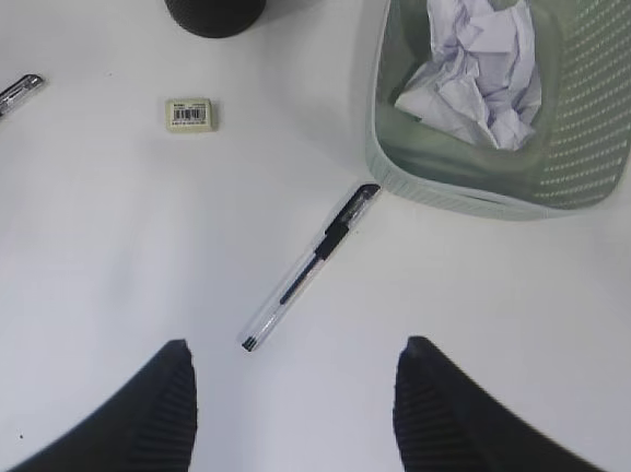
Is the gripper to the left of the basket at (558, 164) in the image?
yes
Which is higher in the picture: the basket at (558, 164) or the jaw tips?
In the picture, the basket at (558, 164) appears higher than the jaw tips.
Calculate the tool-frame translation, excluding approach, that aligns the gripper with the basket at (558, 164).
It's 0.194 m to the right and 0.036 m down in the gripper's frame.
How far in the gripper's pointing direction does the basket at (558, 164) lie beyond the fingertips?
0.267 m along the approach axis.
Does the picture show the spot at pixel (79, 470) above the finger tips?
No.
